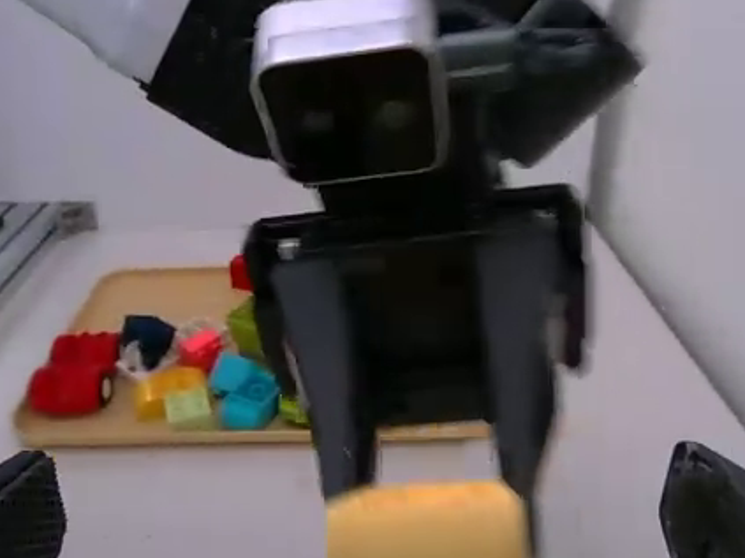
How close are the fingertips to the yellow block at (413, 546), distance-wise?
1.1 inches

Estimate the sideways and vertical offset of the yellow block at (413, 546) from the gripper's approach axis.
right: 0.4 inches; down: 0.9 inches

